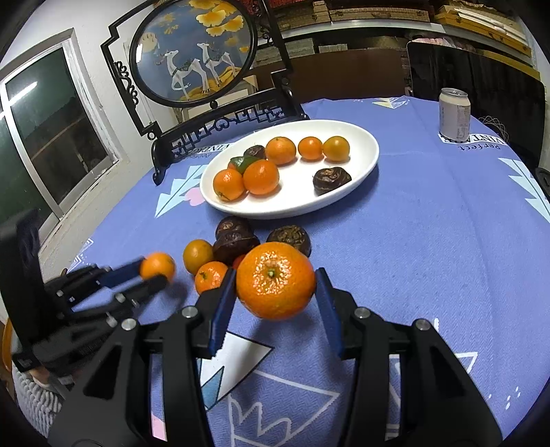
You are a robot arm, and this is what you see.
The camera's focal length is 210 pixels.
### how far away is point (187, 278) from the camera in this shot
214 millimeters.

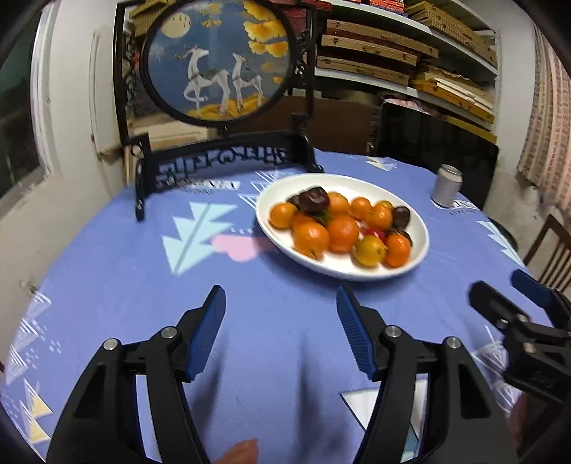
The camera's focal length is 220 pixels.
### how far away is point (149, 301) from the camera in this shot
202 millimeters.

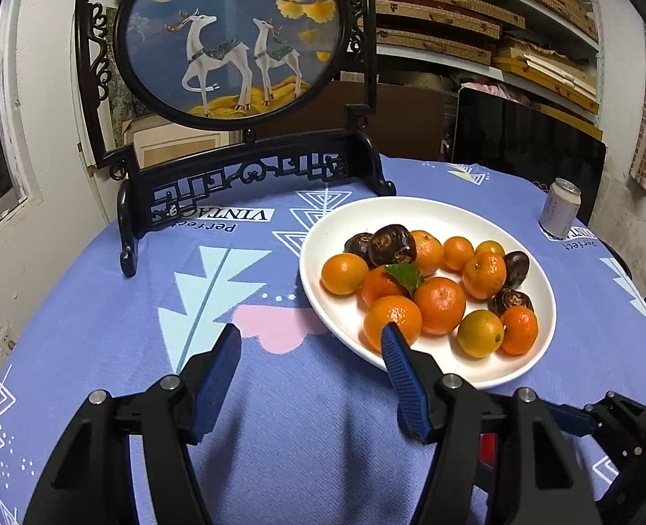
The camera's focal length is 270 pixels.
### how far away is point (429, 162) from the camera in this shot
543 millimeters.

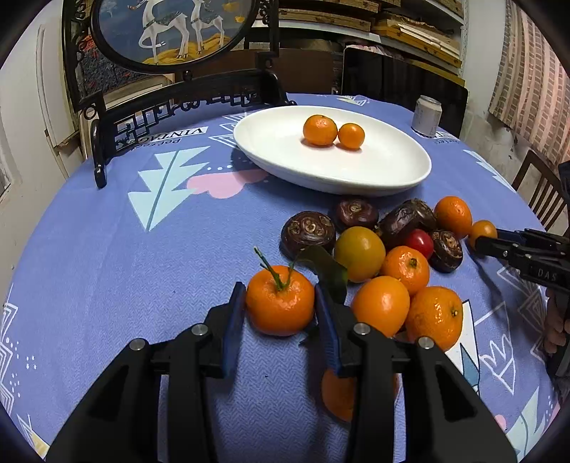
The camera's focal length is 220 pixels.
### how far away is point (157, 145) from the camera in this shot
299 millimeters.

